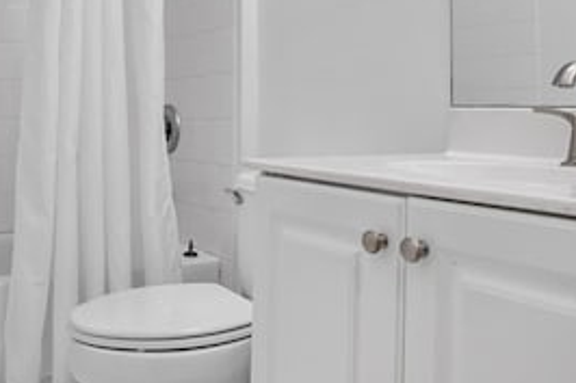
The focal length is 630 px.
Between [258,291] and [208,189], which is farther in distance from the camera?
[208,189]

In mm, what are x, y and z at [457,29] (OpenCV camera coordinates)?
(354, -358, 1455)

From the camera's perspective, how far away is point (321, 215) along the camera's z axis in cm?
102

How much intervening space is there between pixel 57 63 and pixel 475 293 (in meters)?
1.21

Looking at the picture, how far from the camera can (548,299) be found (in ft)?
2.51

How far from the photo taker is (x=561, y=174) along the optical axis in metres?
1.15

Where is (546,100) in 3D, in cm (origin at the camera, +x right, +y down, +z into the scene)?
(47, -18, 132)

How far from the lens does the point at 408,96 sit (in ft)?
5.05

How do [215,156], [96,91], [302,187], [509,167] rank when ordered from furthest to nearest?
[215,156], [96,91], [509,167], [302,187]

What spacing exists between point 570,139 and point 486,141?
20 cm

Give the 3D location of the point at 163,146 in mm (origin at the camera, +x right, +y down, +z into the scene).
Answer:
(-363, -131, 1788)

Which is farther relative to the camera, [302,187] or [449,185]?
[302,187]

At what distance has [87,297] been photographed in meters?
1.71

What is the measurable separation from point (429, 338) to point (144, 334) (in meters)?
0.65

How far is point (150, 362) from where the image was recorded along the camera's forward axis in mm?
1319

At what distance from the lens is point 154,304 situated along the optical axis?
4.95ft

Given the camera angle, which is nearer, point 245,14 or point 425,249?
point 425,249

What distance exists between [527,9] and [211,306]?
92 centimetres

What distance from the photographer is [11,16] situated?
2225 millimetres

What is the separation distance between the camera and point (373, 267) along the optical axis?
942 mm

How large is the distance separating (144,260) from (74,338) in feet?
1.54

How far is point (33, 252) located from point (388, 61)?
1028mm

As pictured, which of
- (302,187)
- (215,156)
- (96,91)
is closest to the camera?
(302,187)
